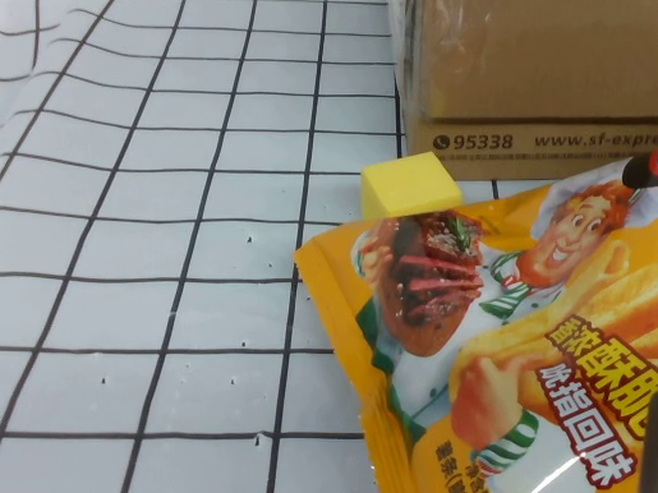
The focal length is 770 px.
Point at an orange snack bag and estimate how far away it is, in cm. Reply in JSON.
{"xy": [509, 332], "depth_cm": 23.7}
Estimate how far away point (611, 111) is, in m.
0.38
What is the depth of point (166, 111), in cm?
45.2
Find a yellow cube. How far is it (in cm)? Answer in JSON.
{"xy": [410, 185], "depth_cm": 34.3}
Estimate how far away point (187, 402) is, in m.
0.30
